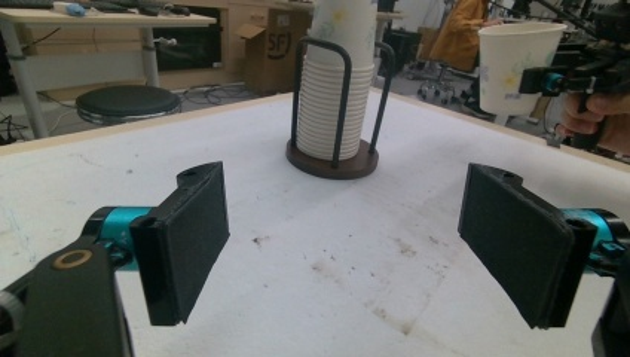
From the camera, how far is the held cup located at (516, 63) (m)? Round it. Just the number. 0.31
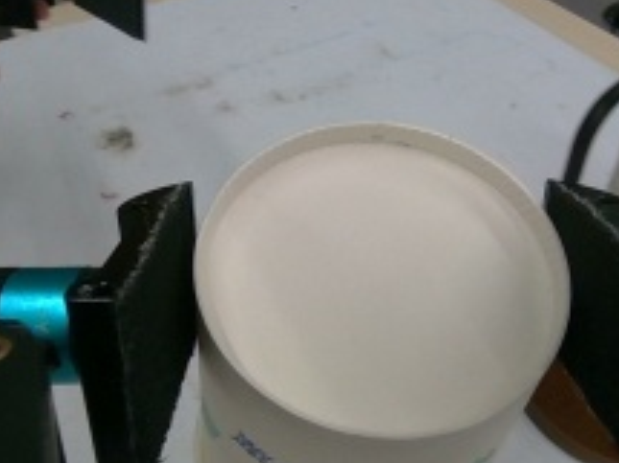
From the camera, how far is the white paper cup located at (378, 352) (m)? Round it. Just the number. 0.08
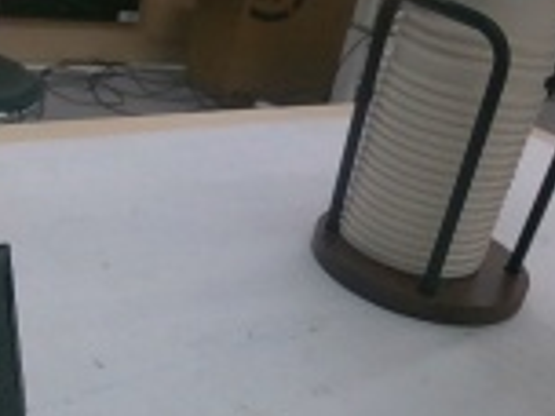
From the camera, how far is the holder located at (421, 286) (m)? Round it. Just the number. 0.35
